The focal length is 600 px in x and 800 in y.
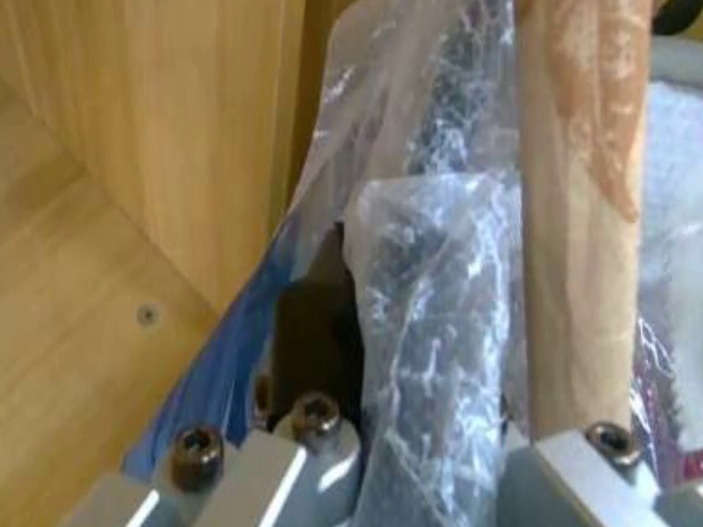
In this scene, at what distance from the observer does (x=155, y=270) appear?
41.2 centimetres

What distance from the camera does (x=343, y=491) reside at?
0.301ft

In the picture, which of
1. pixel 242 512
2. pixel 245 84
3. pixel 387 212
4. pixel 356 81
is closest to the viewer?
pixel 242 512

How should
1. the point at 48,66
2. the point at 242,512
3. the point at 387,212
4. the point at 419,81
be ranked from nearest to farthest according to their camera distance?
the point at 242,512 → the point at 387,212 → the point at 419,81 → the point at 48,66

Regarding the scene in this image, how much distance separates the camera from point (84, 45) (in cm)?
36.6

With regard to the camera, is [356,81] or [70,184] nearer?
[356,81]

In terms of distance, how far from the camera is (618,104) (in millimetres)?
88

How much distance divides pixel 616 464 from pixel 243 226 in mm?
271

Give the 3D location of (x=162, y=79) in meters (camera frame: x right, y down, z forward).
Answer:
(-0.107, -0.078, 0.329)

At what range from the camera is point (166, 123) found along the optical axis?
1.129ft

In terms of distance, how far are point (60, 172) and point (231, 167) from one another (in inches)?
7.57

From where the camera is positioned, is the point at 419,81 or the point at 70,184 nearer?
the point at 419,81

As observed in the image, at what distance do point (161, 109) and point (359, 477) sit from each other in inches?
11.29

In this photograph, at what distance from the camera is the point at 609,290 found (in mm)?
97

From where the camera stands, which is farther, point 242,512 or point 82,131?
point 82,131

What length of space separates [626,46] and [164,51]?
277 mm

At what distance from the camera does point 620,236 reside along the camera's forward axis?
9.4 centimetres

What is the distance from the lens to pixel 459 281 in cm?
9.3

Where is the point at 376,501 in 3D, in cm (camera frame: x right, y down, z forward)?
(0.3, 2.7, 8.9)

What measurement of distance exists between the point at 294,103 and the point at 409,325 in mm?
211

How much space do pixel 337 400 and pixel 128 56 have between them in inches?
11.41

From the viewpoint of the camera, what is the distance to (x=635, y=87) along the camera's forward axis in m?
0.089

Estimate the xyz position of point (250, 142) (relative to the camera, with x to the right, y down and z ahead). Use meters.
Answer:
(-0.052, -0.047, 0.303)
